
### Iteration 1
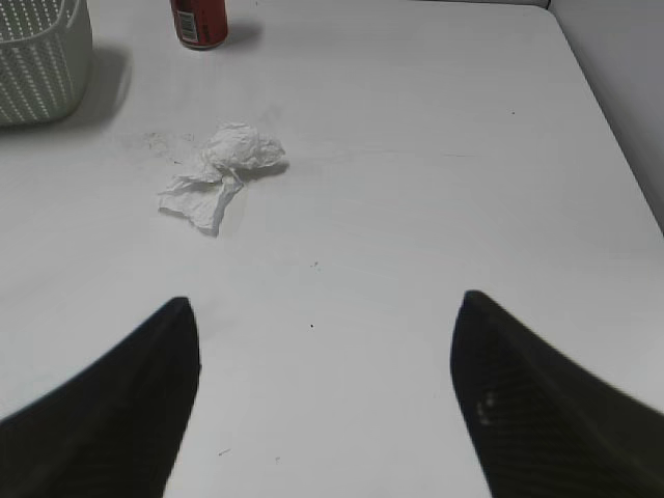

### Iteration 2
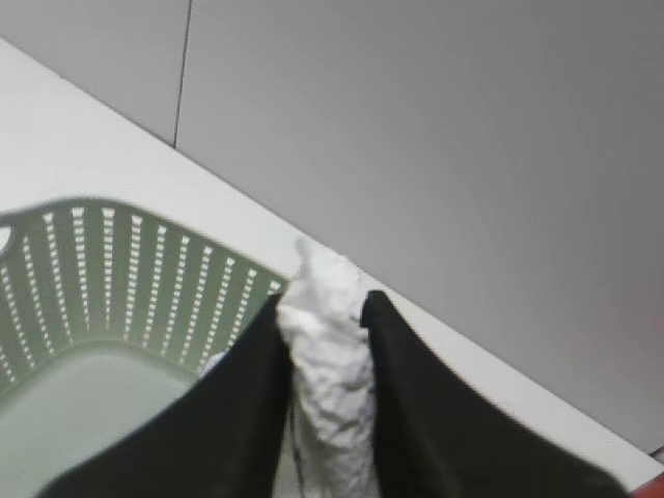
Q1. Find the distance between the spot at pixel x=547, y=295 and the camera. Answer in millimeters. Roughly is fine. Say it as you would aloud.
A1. three hundred twenty-one millimetres

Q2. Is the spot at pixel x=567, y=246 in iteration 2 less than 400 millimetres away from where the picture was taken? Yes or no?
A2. yes

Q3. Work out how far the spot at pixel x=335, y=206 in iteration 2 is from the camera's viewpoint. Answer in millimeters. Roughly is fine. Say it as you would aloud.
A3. three hundred eighty-six millimetres

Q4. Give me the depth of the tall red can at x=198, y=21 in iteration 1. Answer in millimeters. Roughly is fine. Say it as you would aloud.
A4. five hundred four millimetres

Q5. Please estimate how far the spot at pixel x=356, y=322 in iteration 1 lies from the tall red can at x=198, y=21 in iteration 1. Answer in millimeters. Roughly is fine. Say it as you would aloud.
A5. three hundred forty-five millimetres

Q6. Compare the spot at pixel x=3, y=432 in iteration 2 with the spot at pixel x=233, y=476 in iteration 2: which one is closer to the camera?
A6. the spot at pixel x=233, y=476 in iteration 2

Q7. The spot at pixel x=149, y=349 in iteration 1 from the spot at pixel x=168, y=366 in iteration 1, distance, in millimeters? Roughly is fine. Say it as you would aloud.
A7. eight millimetres

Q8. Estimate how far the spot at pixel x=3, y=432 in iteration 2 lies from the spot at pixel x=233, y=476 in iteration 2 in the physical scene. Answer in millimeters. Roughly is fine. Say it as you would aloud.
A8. two hundred twenty-four millimetres

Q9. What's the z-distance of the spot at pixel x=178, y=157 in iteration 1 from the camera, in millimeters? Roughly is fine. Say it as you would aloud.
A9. four hundred thirty-eight millimetres

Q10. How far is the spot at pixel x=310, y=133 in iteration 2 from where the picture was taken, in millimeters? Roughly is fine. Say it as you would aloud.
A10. three hundred sixty-three millimetres

